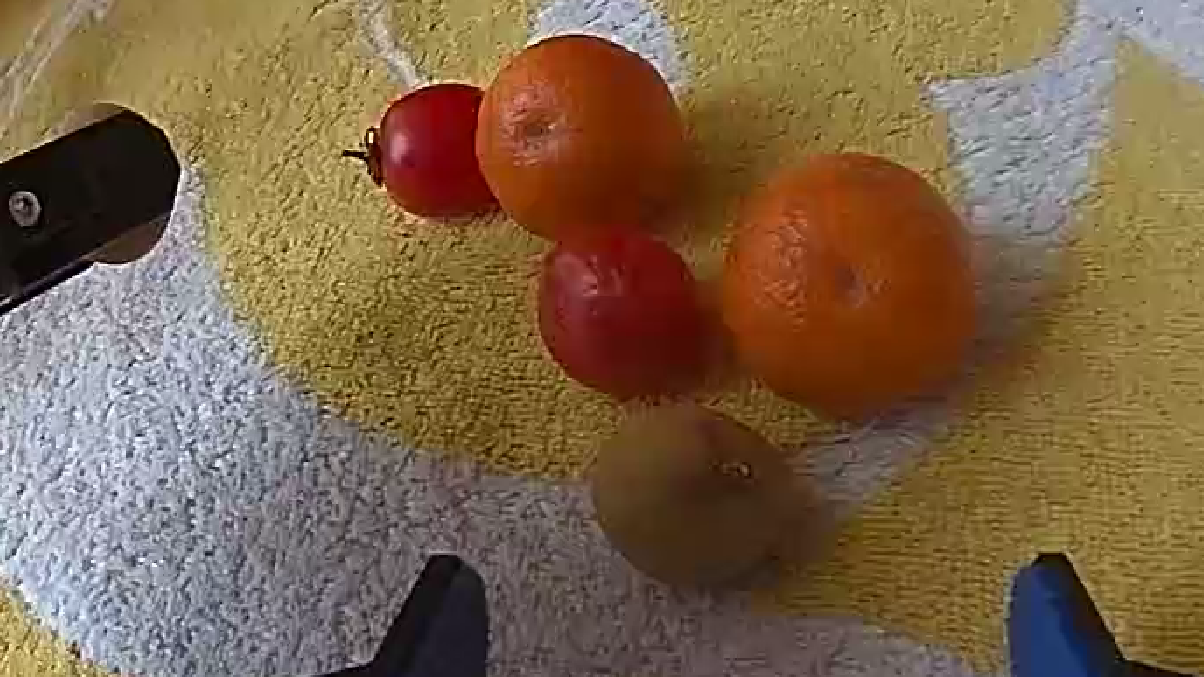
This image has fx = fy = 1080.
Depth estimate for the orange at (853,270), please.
I'd estimate 15.6 centimetres.
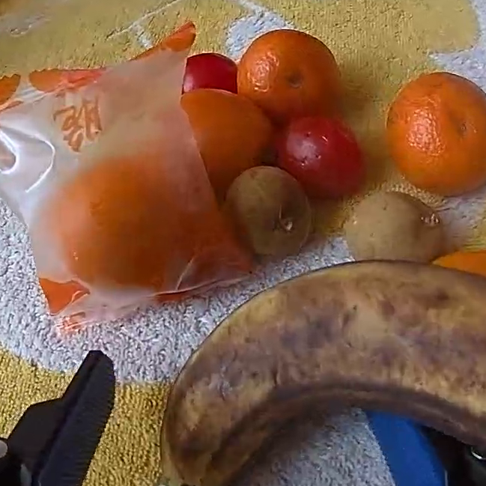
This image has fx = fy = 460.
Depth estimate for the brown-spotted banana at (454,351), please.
I'd estimate 6.3 centimetres.
